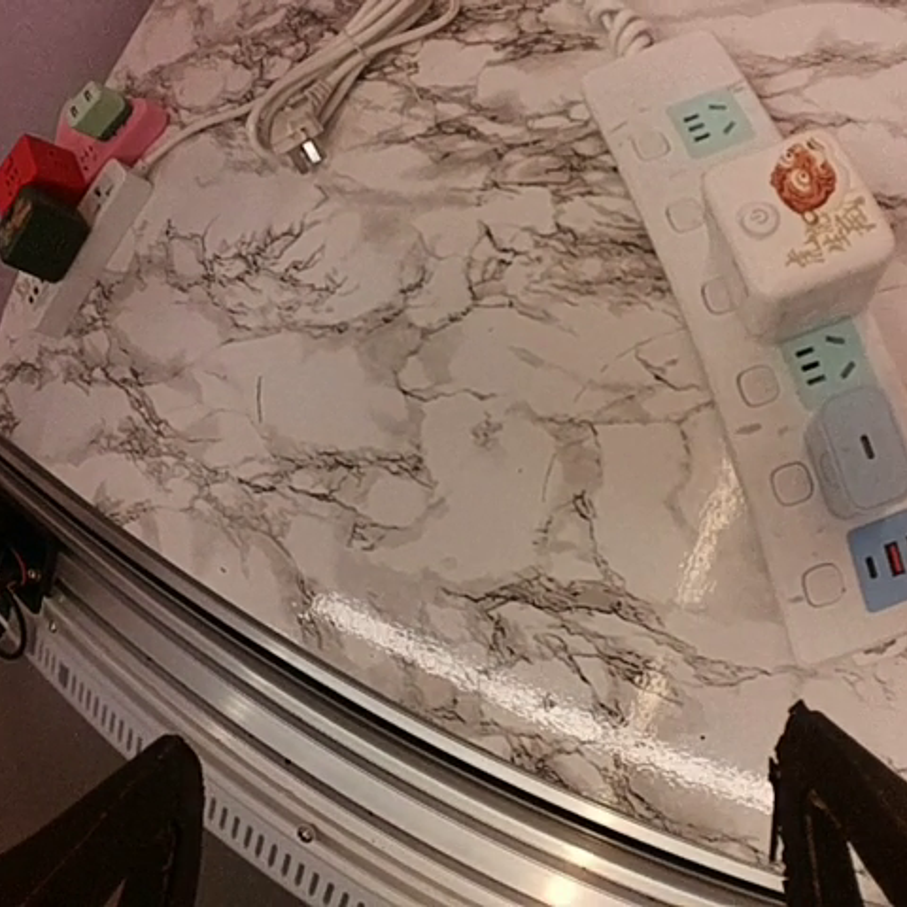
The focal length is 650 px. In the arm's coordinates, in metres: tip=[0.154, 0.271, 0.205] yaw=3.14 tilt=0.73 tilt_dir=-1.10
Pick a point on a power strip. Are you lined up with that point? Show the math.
Power strip: at (858, 581)
Going straight down, the gripper lands at: (648, 639)
Offset right in the image ≈ 0.090 m
Offset up in the image ≈ 0.022 m
Image right, in the arm's axes = (cos(yaw), sin(yaw)) = (cos(3.14), sin(3.14)) = (-1.000, 0.002)
Image up, in the arm's axes = (-sin(yaw), cos(yaw)) = (-0.002, -1.000)
Move = offset right × image right + offset up × image up = 0.090 × (-1.000, 0.002) + 0.022 × (-0.002, -1.000) = (-0.090, -0.022) m
Goal = tip + move = (0.154, 0.271) + (-0.090, -0.022) = (0.064, 0.249) m
Length of the move = √((-0.090)² + (-0.022)²) = 0.093 m
Lined up (within 0.02 m)? 0.093 ≥ 0.02, so no
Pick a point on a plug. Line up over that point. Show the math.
Plug: at (800, 231)
Going straight down, the gripper lands at: (648, 639)
Offset right in the image ≈ 0.074 m
Offset up in the image ≈ 0.139 m
Image right, in the arm's axes = (cos(yaw), sin(yaw)) = (cos(3.14), sin(3.14)) = (-1.000, 0.002)
Image up, in the arm's axes = (-sin(yaw), cos(yaw)) = (-0.002, -1.000)
Move = offset right × image right + offset up × image up = 0.074 × (-1.000, 0.002) + 0.139 × (-0.002, -1.000) = (-0.074, -0.139) m
Goal = tip + move = (0.154, 0.271) + (-0.074, -0.139) = (0.080, 0.132) m
Length of the move = √((-0.074)² + (-0.139)²) = 0.157 m
Lined up already (within 0.02 m)? 0.157 ≥ 0.02, so no
